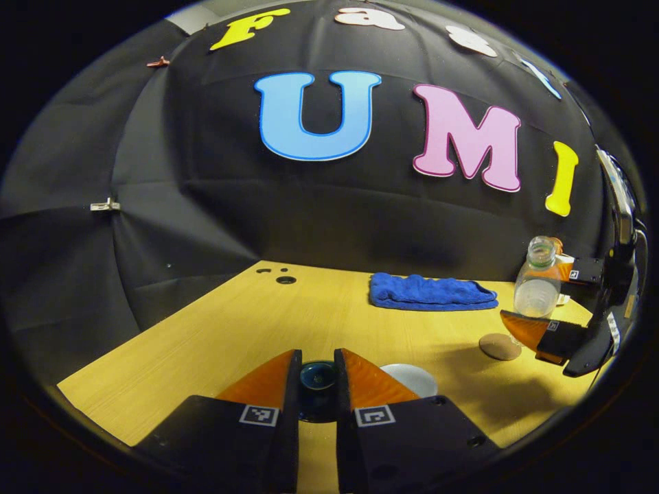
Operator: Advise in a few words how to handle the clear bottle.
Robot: Grip gently and keep it upright.
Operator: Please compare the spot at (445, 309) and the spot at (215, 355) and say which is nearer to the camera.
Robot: spot at (215, 355)
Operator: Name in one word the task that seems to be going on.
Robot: Grasping
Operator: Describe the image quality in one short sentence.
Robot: The fisheye view is fairly clear but slightly soft, with dark, rounded edges.
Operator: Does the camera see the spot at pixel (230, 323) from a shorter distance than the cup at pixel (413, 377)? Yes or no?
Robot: no
